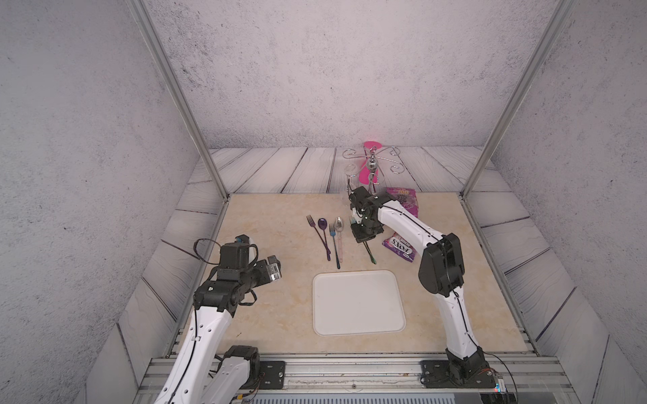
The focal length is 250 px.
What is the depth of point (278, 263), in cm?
73.0
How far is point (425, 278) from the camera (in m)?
0.60
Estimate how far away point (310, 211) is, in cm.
117.6
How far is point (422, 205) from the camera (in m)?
1.20
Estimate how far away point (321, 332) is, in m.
0.82
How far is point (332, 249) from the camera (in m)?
1.03
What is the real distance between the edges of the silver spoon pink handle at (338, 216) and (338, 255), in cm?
17.0
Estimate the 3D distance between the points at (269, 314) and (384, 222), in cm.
51.1
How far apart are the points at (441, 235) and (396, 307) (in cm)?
39.1
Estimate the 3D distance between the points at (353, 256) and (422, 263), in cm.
43.6
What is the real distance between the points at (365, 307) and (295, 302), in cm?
24.5
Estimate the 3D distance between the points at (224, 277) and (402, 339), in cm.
58.9
